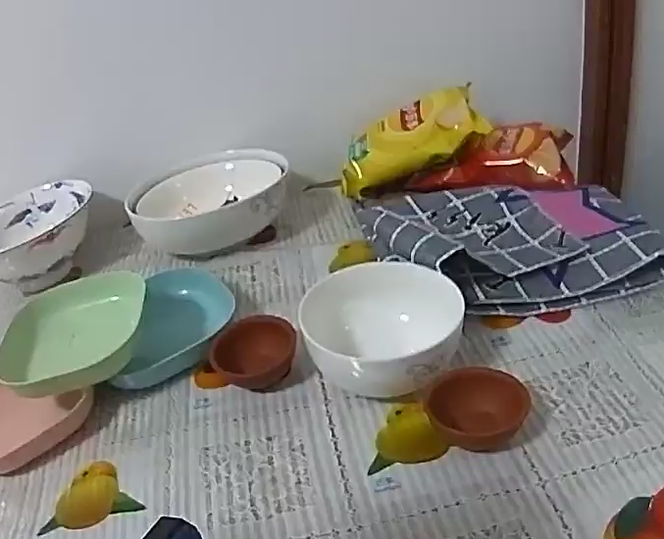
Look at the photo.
Prompt: Does point (552, 46) lie beyond 30 centimetres of the camera? Format: JSON
Response: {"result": true}

Prompt: Who's closer to the camera, point (48, 107) or point (550, 484)? Format: JSON
Response: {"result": "point (550, 484)"}

Prompt: camera to point (107, 155) distance pls
Answer in cm. Format: JSON
Response: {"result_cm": 76}

Prompt: What is the depth value of point (638, 523) in cm? Format: JSON
Response: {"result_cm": 31}

Prompt: Estimate the distance between the camera and point (553, 370). Answer in cm. Format: JSON
Response: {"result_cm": 44}

Prompt: Checking: how far is point (93, 497) from my camera right now in cm? Format: JSON
Response: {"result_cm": 40}

